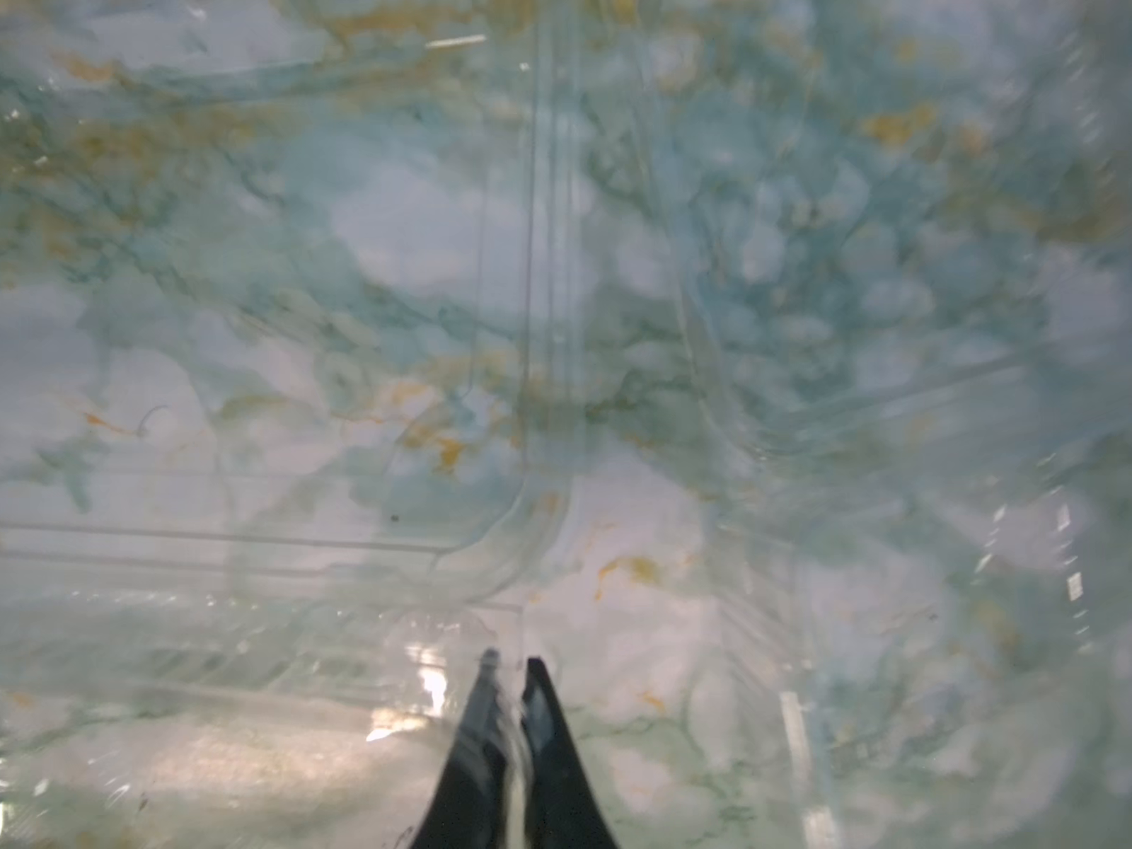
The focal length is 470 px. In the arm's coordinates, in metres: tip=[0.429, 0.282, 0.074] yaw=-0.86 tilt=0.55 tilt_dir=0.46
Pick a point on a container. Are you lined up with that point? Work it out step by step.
Container: at (182, 287)
Going straight down, the gripper lands at: (472, 597)
Offset right in the picture ~ -0.090 m
Offset up in the picture ~ 0.088 m
Picture right, in the arm's axes = (cos(yaw), sin(yaw)) = (cos(-0.86), sin(-0.86)) = (0.652, -0.758)
Picture up, in the arm's axes = (-sin(yaw), cos(yaw)) = (0.758, 0.652)
Move = offset right * picture right + offset up * picture up = -0.090 * (0.652, -0.758) + 0.088 * (0.758, 0.652) = (0.008, 0.126) m
New position = tip + move = (0.429, 0.282) + (0.008, 0.126) = (0.437, 0.408) m
Distance to move = sqrt(0.008**2 + 0.126**2) = 0.126 m
Lined up (within 0.02 m)? 0.126 >= 0.02, so no
